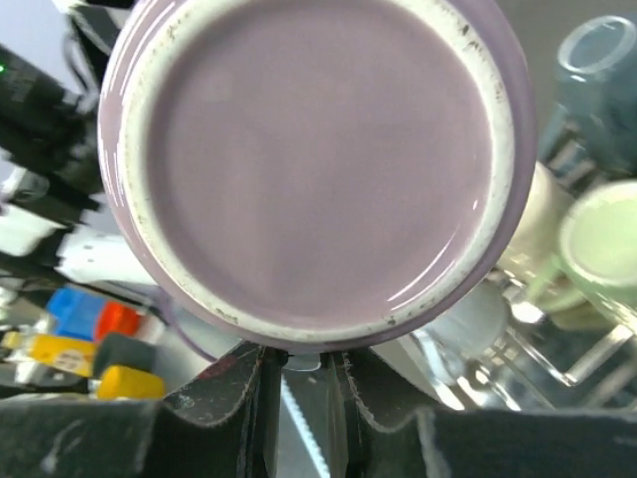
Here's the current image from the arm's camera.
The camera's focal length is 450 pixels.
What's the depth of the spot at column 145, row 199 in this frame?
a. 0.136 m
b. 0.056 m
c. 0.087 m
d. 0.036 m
c.
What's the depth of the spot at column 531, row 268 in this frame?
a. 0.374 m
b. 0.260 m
a.
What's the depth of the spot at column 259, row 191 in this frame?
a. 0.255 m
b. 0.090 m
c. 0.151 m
b.
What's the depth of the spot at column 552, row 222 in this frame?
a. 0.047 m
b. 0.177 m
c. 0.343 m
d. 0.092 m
c.
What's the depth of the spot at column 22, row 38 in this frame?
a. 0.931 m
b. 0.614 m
b.
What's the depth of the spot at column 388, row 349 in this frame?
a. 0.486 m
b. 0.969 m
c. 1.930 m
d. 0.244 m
a.
